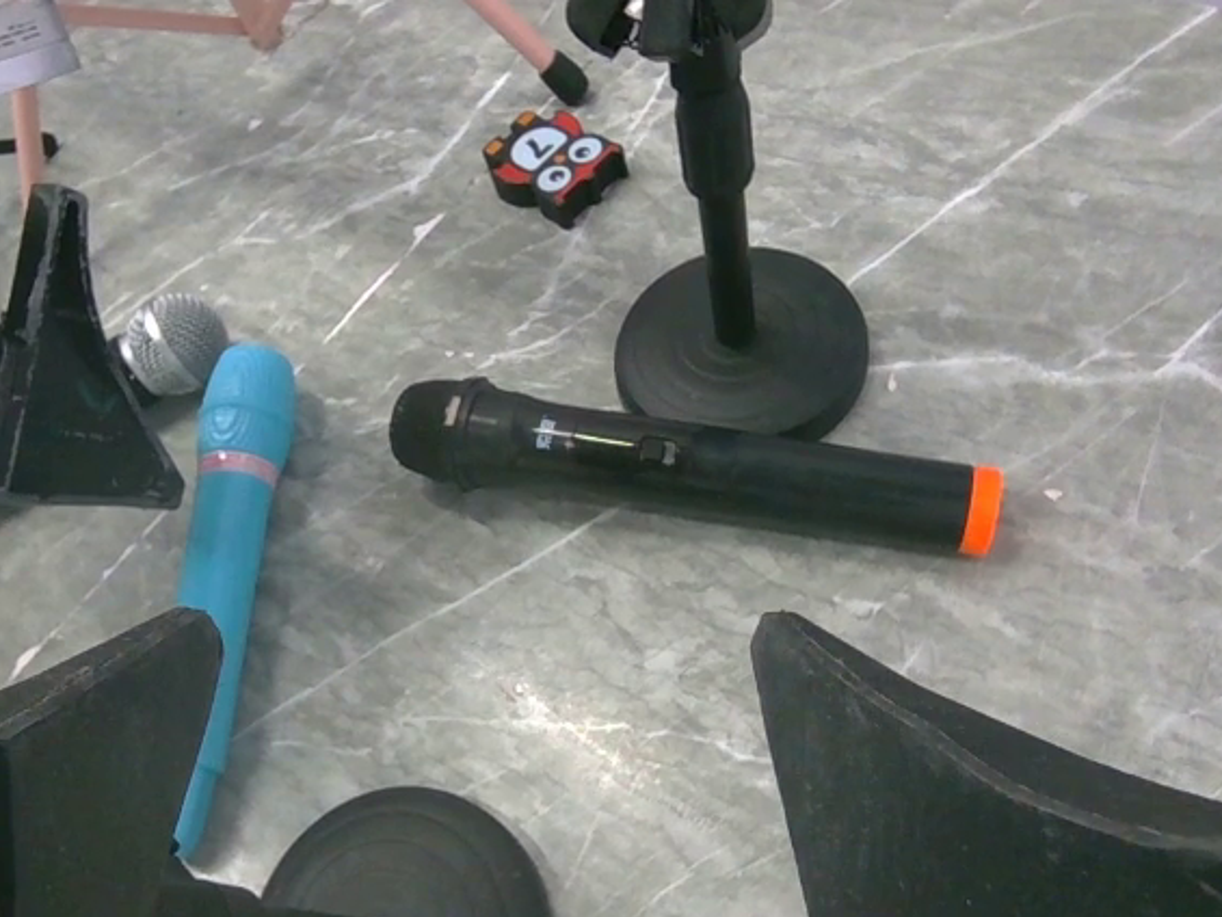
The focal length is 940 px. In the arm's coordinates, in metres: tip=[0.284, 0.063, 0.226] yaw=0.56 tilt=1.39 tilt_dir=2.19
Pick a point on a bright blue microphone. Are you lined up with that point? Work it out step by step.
Bright blue microphone: at (245, 416)
Going straight down, the gripper lands at: (665, 858)
Error right in the image ≈ -0.174 m
Error up in the image ≈ 0.194 m
Image right, in the arm's axes = (cos(yaw), sin(yaw)) = (cos(0.56), sin(0.56)) = (0.847, 0.531)
Image up, in the arm's axes = (-sin(yaw), cos(yaw)) = (-0.531, 0.847)
Move = error right × image right + error up × image up = -0.174 × (0.847, 0.531) + 0.194 × (-0.531, 0.847) = (-0.250, 0.072) m
Target = tip + move = (0.284, 0.063) + (-0.250, 0.072) = (0.034, 0.135) m
Distance to move = √((-0.250)² + 0.072²) = 0.260 m
Lined up (within 0.02 m)? 0.260 ≥ 0.02, so no
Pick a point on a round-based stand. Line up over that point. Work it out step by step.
Round-based stand: at (775, 388)
Going straight down, the gripper lands at: (665, 858)
Error right in the image ≈ 0.062 m
Error up in the image ≈ 0.181 m
Image right, in the arm's axes = (cos(yaw), sin(yaw)) = (cos(0.56), sin(0.56)) = (0.847, 0.531)
Image up, in the arm's axes = (-sin(yaw), cos(yaw)) = (-0.531, 0.847)
Move = error right × image right + error up × image up = 0.062 × (0.847, 0.531) + 0.181 × (-0.531, 0.847) = (-0.044, 0.186) m
Target = tip + move = (0.284, 0.063) + (-0.044, 0.186) = (0.240, 0.249) m
Distance to move = √((-0.044)² + 0.186²) = 0.191 m
Lined up before the move (within 0.02 m)? 0.191 ≥ 0.02, so no
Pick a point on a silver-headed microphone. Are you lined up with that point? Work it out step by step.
Silver-headed microphone: at (176, 340)
Going straight down, the gripper lands at: (665, 858)
Error right in the image ≈ -0.219 m
Error up in the image ≈ 0.246 m
Image right, in the arm's axes = (cos(yaw), sin(yaw)) = (cos(0.56), sin(0.56)) = (0.847, 0.531)
Image up, in the arm's axes = (-sin(yaw), cos(yaw)) = (-0.531, 0.847)
Move = error right × image right + error up × image up = -0.219 × (0.847, 0.531) + 0.246 × (-0.531, 0.847) = (-0.316, 0.092) m
Target = tip + move = (0.284, 0.063) + (-0.316, 0.092) = (-0.032, 0.155) m
Distance to move = √((-0.316)² + 0.092²) = 0.329 m
Lined up (within 0.02 m)? 0.329 ≥ 0.02, so no
